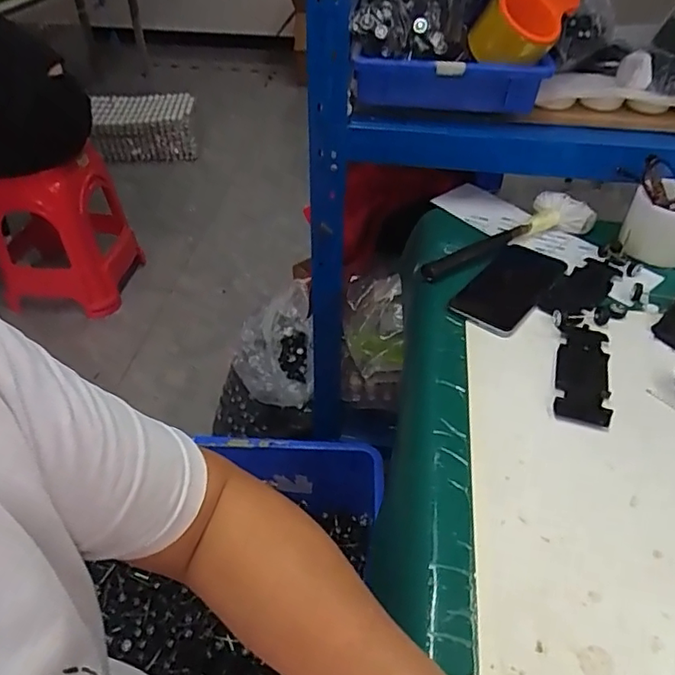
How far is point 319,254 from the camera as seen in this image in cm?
86.7

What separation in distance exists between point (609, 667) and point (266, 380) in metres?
0.952

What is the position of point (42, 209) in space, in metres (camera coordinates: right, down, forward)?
(-0.879, -0.381, 1.645)

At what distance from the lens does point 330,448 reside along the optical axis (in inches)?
40.15

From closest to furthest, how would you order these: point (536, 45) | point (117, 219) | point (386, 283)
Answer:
point (536, 45)
point (386, 283)
point (117, 219)

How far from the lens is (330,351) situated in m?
1.065

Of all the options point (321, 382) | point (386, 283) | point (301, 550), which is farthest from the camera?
point (321, 382)

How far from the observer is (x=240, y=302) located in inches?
73.79

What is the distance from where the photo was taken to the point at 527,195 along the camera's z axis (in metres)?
1.053

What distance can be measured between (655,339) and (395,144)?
0.398m

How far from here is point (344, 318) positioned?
3.087 ft

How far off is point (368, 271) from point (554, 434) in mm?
509

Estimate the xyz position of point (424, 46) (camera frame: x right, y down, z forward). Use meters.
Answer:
(0.111, -0.367, 0.698)

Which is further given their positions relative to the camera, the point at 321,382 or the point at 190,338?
the point at 190,338

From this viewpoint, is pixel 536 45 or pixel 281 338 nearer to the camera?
pixel 536 45

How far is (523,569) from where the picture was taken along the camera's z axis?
389 mm

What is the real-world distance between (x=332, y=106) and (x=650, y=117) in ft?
1.413

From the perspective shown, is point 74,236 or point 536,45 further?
point 74,236

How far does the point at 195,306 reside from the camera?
1.844 m

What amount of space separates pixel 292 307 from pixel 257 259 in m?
0.772

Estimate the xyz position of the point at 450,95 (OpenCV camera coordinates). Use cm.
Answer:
(14.3, -30.6, 69.7)

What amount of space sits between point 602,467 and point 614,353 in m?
0.145

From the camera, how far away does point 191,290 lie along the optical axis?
1999 millimetres
